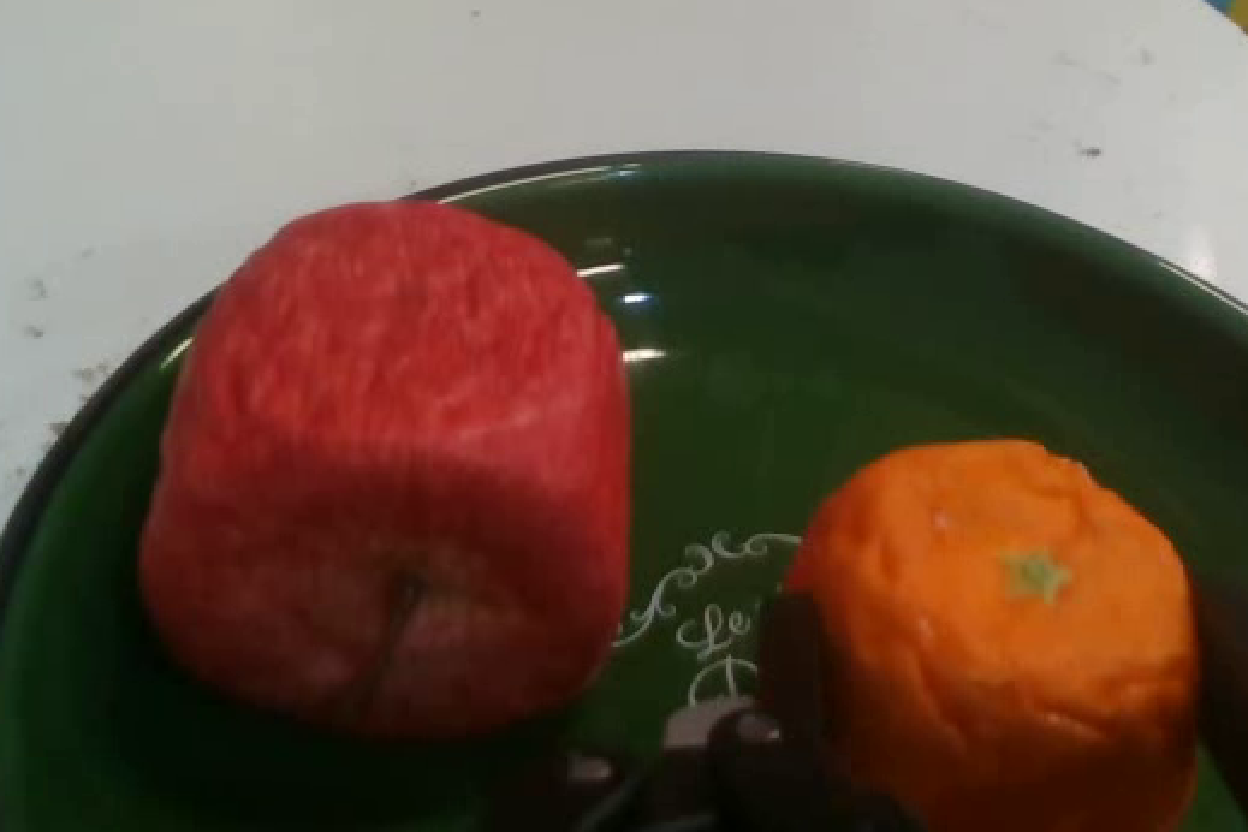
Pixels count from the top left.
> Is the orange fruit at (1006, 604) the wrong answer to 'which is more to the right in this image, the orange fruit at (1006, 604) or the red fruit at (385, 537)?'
no
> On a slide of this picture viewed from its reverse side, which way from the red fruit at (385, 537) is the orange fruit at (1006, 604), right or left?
left
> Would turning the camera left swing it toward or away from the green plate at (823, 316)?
away from
